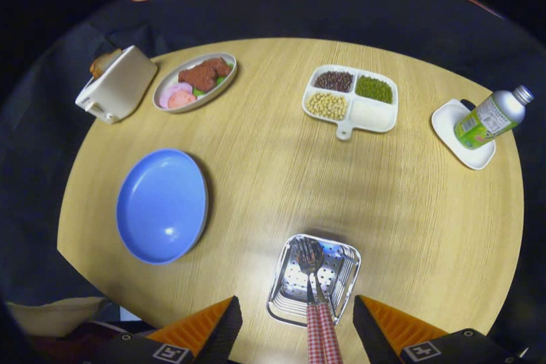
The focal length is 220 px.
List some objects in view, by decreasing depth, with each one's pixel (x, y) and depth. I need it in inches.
- brown meat: [203, 77]; 12.5 in
- blue oval plate: [161, 207]; 12.2 in
- white divided dish: [362, 113]; 11.4 in
- white divided dish: [443, 120]; 11.1 in

